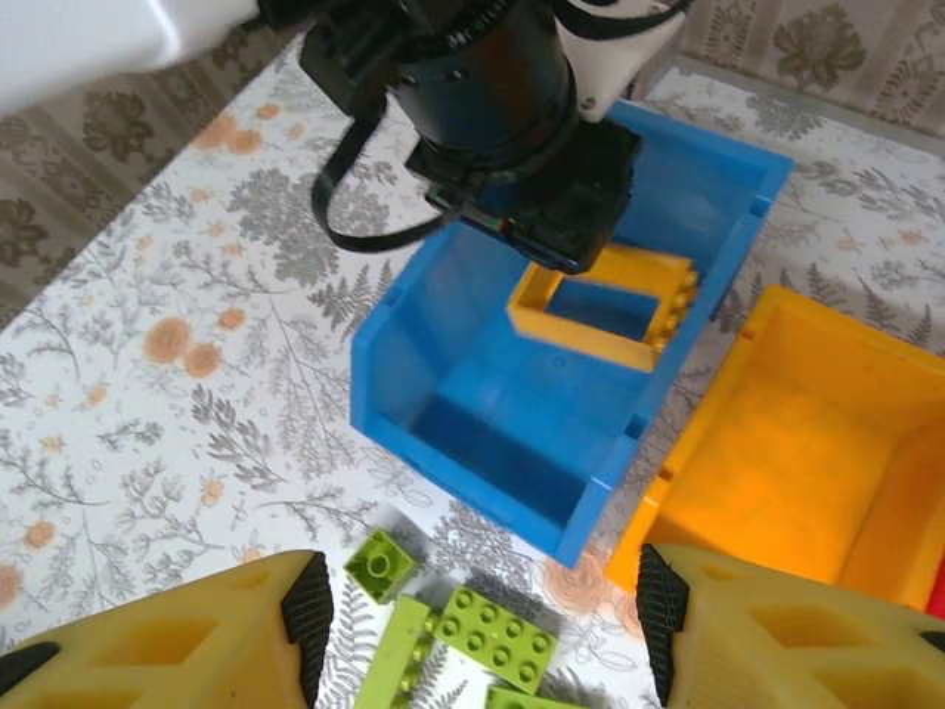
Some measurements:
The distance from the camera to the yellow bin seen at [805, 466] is 34cm.
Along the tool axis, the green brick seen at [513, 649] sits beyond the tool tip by 15cm.
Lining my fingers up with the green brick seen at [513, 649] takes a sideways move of 2cm right.
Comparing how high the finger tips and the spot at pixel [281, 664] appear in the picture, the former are higher.
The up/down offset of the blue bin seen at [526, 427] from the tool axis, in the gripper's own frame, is 13cm down.
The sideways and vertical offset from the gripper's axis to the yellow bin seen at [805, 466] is 20cm right and 13cm down.
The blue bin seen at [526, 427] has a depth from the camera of 38cm.
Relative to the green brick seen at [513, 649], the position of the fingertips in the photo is higher.
